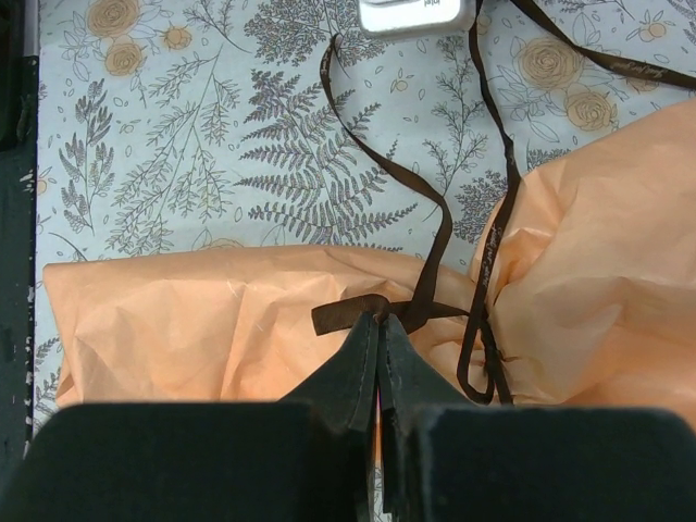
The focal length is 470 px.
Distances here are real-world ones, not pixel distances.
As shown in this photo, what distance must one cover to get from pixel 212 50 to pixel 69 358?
0.218m

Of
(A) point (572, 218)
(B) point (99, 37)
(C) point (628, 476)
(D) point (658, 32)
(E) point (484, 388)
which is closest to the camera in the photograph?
(C) point (628, 476)

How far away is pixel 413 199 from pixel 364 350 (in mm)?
177

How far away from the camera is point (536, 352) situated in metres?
0.180

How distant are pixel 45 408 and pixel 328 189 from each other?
0.199 m

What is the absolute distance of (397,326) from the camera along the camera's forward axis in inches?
5.04

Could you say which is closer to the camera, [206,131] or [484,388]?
[484,388]

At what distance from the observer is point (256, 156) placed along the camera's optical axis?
29.5cm

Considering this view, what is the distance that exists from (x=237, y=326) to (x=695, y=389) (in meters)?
0.196

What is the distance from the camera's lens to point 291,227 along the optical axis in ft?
0.913

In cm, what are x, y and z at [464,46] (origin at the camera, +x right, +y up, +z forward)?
(7.5, 13.8, 29.7)

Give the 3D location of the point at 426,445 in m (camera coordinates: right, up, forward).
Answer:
(0.006, -0.013, 0.032)

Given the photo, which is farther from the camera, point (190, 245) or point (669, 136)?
point (190, 245)

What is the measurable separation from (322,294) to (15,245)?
224mm

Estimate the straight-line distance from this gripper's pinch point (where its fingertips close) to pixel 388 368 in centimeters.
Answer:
5.2

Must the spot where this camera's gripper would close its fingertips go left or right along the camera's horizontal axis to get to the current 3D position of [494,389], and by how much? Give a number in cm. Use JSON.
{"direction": "right", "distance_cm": 5.2}

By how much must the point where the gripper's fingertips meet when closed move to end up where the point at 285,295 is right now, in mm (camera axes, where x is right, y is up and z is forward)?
(-35, 6, 42)

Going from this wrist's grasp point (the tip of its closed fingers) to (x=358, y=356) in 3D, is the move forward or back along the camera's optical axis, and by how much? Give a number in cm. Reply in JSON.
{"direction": "back", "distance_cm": 4.5}

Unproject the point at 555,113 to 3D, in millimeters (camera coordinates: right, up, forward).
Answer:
(125, 89, 275)

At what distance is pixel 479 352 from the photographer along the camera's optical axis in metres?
0.196

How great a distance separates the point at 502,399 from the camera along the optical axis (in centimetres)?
19.2

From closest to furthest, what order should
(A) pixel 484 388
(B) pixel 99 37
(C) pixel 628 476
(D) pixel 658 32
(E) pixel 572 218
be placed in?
(C) pixel 628 476 → (E) pixel 572 218 → (A) pixel 484 388 → (D) pixel 658 32 → (B) pixel 99 37

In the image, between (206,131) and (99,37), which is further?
(99,37)

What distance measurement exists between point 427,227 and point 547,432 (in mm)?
238

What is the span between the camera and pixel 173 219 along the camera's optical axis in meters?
0.291

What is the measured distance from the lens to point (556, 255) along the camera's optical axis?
0.167 metres

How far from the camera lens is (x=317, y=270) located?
19.0cm
